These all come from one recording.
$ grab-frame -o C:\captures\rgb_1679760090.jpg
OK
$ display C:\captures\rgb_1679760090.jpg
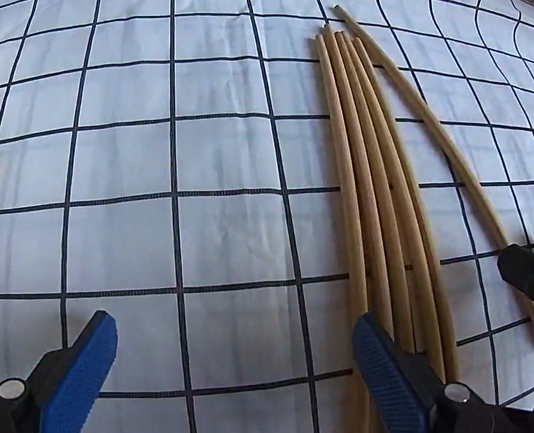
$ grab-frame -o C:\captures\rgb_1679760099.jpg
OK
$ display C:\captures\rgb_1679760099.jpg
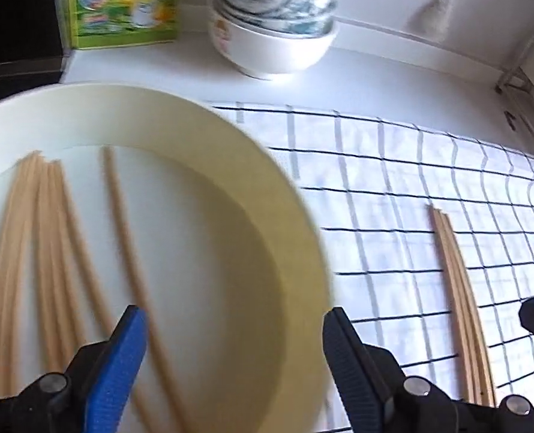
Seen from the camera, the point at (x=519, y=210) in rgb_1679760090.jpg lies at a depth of 17.9 cm.
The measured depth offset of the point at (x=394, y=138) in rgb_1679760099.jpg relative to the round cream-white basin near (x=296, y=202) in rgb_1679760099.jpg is 14.4 cm.
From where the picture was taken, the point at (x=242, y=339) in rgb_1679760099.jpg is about 21.4 cm away.
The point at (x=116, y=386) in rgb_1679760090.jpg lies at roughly 11.7 cm from the camera.
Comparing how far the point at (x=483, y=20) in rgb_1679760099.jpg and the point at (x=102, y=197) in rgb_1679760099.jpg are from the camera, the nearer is the point at (x=102, y=197) in rgb_1679760099.jpg.
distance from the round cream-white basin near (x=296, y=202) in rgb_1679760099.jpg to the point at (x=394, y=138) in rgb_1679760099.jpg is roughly 19.7 cm
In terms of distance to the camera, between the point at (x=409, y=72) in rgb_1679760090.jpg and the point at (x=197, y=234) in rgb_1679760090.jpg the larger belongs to the point at (x=409, y=72) in rgb_1679760090.jpg.
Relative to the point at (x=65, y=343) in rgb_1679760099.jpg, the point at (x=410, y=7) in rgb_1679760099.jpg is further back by 24.0 cm.
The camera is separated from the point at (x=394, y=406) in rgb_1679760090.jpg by 8.1 cm.
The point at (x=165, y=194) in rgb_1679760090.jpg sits 14.7 cm from the camera.
